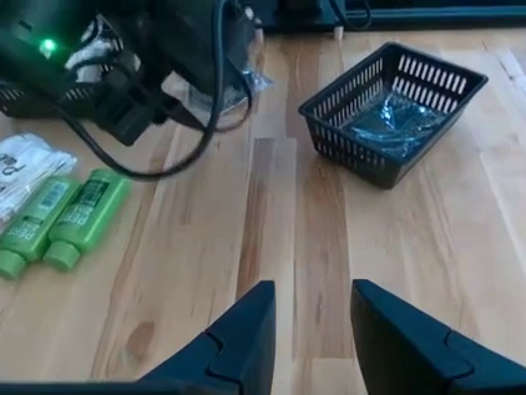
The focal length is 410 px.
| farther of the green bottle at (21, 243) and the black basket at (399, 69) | the black basket |
